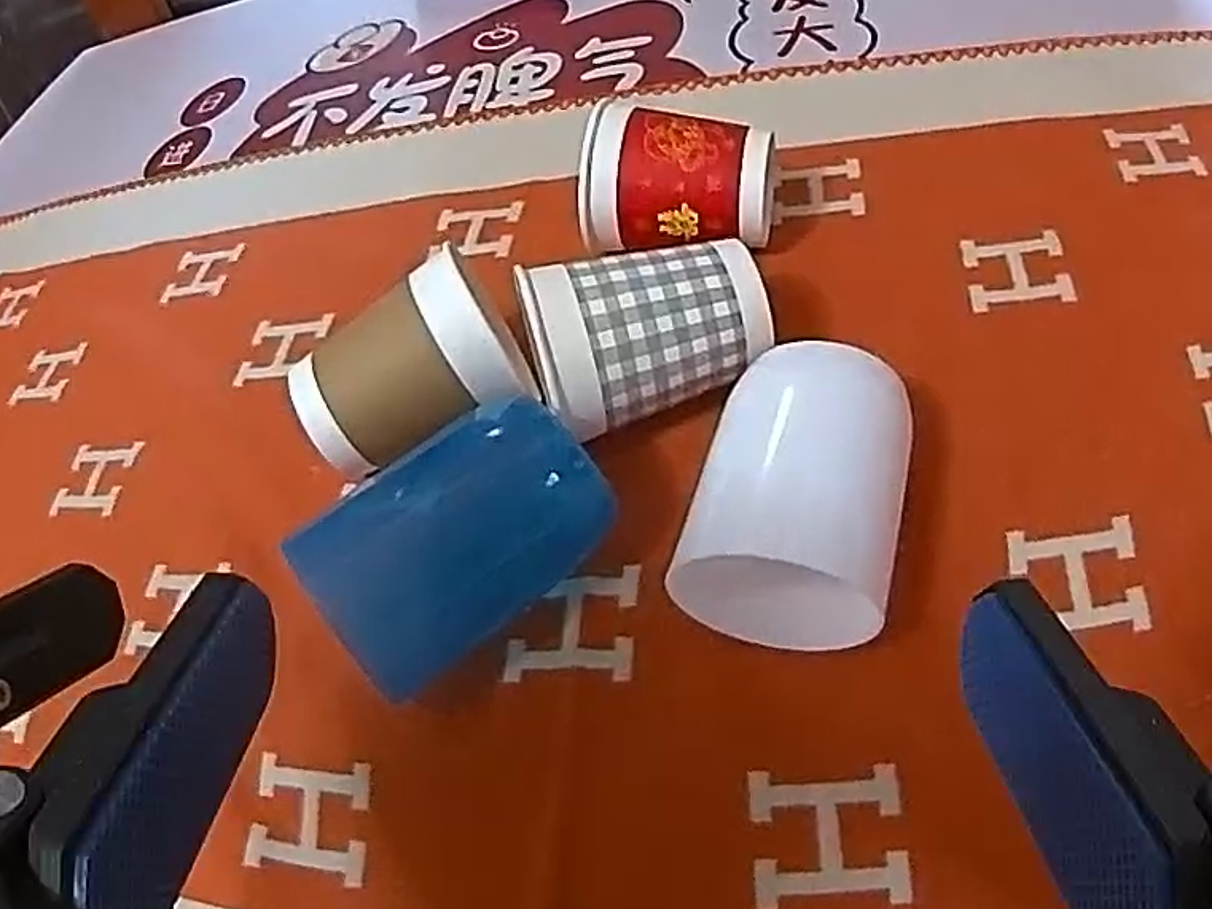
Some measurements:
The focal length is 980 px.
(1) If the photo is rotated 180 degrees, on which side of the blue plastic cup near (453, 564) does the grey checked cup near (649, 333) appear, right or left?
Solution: left
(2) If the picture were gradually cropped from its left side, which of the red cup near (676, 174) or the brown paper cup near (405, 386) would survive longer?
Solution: the red cup
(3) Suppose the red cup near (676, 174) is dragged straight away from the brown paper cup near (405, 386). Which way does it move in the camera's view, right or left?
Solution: right
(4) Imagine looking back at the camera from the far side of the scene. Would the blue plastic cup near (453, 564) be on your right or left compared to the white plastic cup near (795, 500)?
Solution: right
